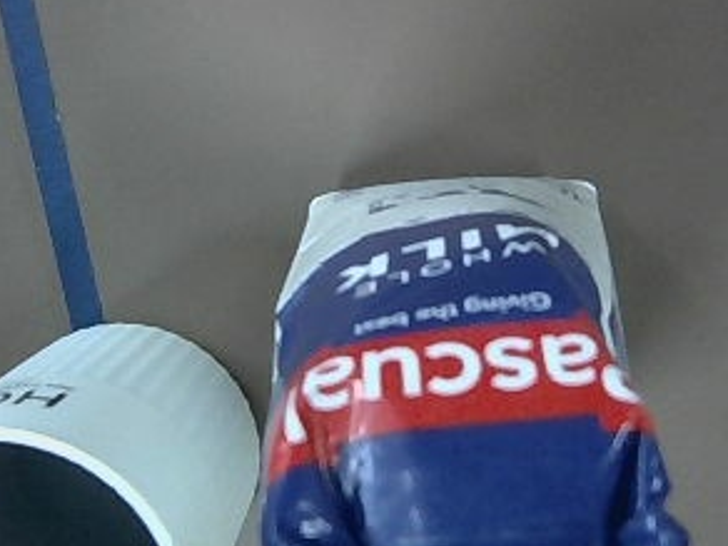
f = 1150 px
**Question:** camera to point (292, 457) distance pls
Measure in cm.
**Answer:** 14.7 cm

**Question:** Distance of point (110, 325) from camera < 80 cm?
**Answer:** yep

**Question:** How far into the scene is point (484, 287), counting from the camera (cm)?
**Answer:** 16.2 cm

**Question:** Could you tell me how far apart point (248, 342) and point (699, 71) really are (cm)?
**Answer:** 14.7 cm

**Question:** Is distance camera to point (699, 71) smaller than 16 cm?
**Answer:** nope

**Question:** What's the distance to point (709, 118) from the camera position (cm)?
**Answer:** 30.4 cm

